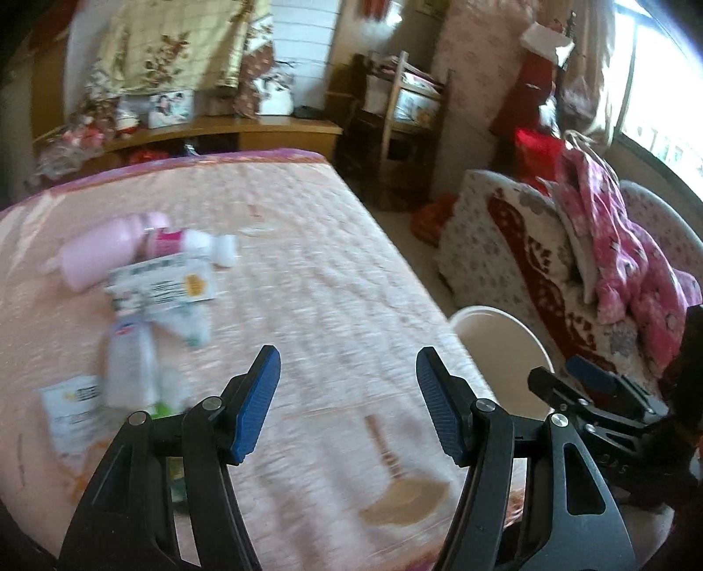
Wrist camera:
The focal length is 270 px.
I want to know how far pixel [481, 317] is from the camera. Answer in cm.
47.6

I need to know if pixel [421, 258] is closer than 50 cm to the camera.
No

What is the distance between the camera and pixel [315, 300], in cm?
29.9

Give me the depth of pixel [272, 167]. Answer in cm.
57.2

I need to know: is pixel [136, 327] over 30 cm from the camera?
No

